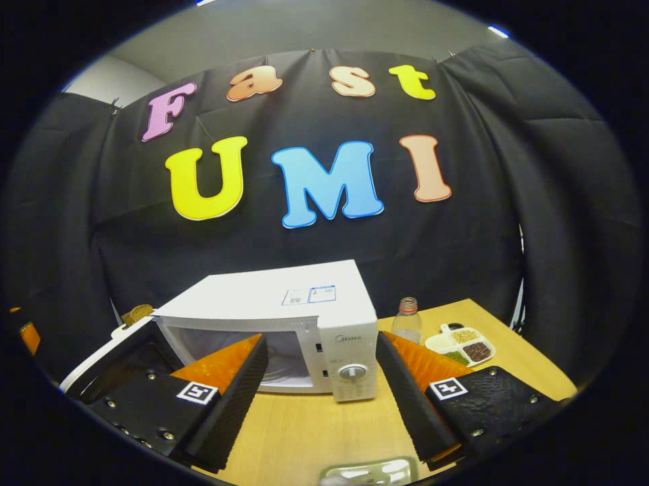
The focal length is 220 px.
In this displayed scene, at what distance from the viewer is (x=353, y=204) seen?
28.05 inches

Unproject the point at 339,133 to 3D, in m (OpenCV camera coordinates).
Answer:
(0.056, -0.442, 0.684)

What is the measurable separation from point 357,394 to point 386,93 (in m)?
1.104

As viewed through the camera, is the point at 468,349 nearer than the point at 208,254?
Yes

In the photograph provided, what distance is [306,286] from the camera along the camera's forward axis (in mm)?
405

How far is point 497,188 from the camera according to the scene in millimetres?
698

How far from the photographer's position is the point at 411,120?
2.256 feet

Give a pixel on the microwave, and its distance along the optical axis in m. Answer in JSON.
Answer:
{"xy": [291, 314], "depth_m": 0.297}

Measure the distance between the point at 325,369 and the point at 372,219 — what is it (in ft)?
1.809

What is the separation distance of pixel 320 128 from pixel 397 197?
1.284 ft

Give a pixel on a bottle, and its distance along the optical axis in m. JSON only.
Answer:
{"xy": [405, 320], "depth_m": 0.347}

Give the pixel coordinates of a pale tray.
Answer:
(368, 470)

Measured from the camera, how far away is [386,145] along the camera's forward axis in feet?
2.283

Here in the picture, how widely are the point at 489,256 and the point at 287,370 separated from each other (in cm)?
88.1

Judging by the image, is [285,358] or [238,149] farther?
[238,149]

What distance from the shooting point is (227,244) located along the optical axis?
699 millimetres

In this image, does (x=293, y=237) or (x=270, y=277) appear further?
(x=293, y=237)

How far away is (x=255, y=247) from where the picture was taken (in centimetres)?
70.8

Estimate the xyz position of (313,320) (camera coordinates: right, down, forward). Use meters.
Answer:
(-0.015, 0.123, 0.286)

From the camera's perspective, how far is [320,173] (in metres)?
0.697
